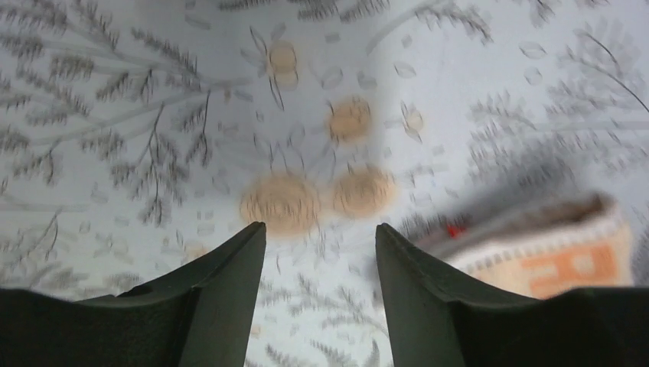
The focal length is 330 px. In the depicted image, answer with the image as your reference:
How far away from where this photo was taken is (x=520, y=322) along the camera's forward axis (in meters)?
0.04

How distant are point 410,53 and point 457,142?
4.9 centimetres

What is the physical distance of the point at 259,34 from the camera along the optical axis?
12.7 cm

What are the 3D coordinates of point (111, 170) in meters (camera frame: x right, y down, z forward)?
(-0.097, -0.007, 0.147)

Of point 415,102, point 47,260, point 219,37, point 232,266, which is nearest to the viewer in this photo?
point 232,266

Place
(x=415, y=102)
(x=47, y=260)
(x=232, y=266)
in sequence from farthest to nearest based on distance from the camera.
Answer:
(x=47, y=260) > (x=415, y=102) > (x=232, y=266)

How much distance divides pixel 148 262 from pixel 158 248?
0.01 metres

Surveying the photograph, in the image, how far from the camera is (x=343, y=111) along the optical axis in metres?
0.14

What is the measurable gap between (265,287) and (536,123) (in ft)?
0.55

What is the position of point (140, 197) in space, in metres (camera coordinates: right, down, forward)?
(-0.088, 0.005, 0.155)

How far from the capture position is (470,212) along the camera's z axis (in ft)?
0.59

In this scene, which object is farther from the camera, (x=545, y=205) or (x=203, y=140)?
(x=545, y=205)

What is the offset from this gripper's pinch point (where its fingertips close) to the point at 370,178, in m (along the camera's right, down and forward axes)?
(0.025, -0.024, 0.014)

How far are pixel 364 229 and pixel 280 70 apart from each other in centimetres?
9.2

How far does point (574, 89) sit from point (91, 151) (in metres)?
0.22

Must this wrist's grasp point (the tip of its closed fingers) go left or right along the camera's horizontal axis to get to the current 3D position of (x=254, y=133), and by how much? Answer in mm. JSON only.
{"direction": "left", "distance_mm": 29}

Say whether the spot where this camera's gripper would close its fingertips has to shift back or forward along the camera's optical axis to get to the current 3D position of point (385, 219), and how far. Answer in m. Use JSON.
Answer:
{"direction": "forward", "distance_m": 0.027}

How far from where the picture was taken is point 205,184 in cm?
15.6

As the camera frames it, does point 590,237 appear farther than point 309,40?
Yes

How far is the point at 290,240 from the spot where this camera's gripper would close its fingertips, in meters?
0.03

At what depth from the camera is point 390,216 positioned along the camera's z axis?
17.6 cm

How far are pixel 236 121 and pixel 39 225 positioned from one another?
11.1 cm

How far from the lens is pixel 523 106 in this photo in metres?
0.15

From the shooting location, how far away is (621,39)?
0.466ft

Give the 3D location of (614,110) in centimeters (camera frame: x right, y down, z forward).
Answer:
(14.0, -3.7, 15.9)

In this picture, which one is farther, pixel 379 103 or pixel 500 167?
pixel 500 167

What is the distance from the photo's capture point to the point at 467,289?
75 millimetres
